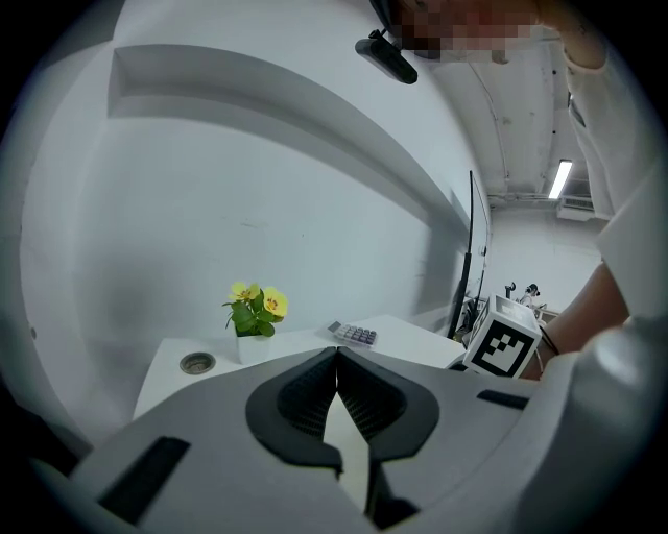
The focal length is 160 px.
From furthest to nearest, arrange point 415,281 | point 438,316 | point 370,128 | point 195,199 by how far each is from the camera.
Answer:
1. point 438,316
2. point 415,281
3. point 370,128
4. point 195,199

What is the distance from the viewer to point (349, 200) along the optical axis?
606 millimetres

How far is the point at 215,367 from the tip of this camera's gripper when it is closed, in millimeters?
280

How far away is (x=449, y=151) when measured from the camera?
2.704ft

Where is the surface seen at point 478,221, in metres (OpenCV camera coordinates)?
(1.086, -0.338, 0.920)

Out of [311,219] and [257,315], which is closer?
[257,315]

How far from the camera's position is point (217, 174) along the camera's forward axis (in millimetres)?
342

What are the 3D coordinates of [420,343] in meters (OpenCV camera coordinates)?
(0.262, 0.238, 0.420)

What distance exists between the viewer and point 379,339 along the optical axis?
1.415ft

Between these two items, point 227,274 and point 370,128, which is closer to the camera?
point 227,274

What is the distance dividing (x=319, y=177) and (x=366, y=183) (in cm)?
23.7

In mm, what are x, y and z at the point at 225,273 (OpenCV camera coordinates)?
(-319, 22, 410)

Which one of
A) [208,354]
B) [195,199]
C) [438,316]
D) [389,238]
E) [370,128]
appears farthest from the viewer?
[438,316]

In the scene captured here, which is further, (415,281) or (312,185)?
(415,281)

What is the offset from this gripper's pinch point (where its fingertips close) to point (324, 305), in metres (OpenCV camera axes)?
(-0.051, 0.106, 0.522)

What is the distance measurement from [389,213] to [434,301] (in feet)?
3.691

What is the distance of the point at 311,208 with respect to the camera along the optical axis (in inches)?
20.68

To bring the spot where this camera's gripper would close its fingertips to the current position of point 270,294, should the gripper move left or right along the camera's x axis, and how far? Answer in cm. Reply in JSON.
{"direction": "left", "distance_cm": 12.4}

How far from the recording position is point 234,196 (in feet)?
1.257

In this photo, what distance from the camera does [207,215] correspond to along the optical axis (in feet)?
1.153

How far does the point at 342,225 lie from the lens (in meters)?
0.612

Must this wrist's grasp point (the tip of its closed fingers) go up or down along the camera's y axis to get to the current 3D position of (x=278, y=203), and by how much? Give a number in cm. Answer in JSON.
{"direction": "up", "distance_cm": 25.0}

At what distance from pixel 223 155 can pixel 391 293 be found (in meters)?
0.985

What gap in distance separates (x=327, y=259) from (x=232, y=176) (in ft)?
1.374

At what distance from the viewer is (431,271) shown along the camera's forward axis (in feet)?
3.904

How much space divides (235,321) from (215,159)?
0.440 metres

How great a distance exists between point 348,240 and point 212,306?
1.765 ft
